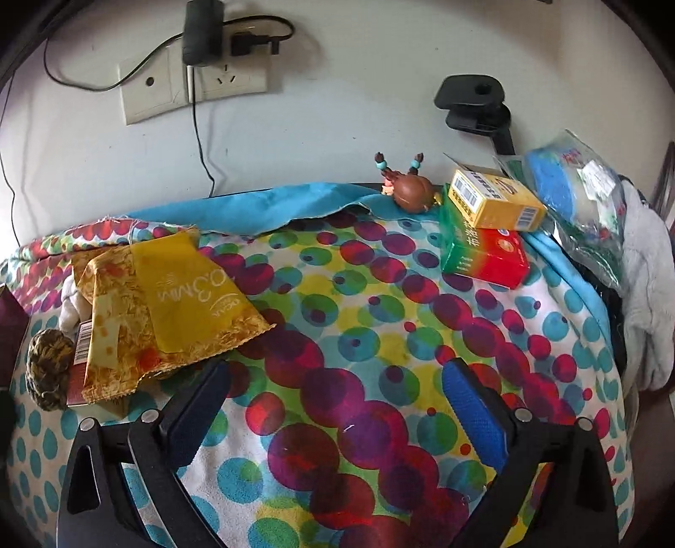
Input: Quick one: depth of point 403,204? (in millimeters) Roughly is fine.
Output: 244 mm
Input: am i right that point 256,93 is further from camera than point 475,165
Output: no
Input: Between point 323,108 and point 368,341, which is further from where the shot was taken?
Output: point 323,108
